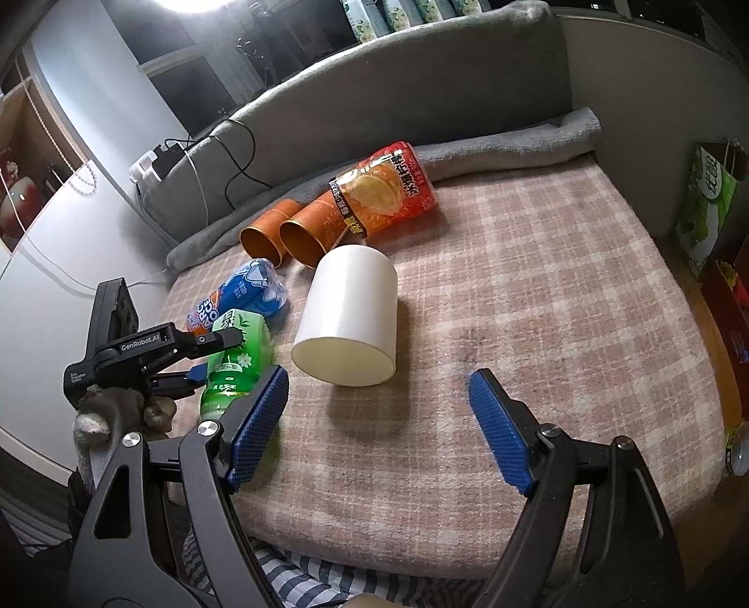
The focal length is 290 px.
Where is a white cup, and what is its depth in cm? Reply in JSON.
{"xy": [344, 343], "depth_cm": 17.1}
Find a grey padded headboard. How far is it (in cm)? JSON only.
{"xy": [492, 72], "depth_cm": 25.4}
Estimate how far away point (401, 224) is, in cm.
32.3
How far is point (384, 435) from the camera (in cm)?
18.9
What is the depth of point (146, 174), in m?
0.400
